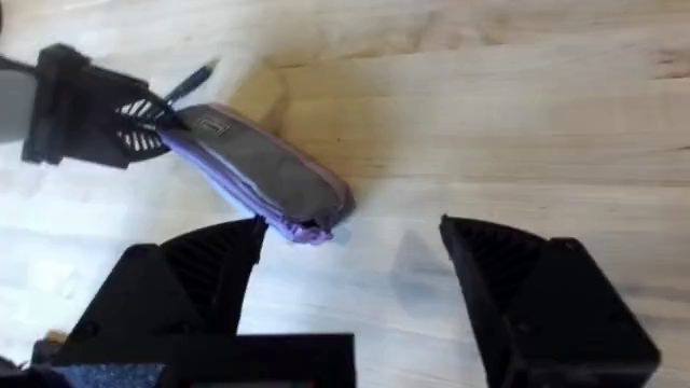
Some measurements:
> How long is the bag located at (262, 174) please (cm)? Number only.
18.4
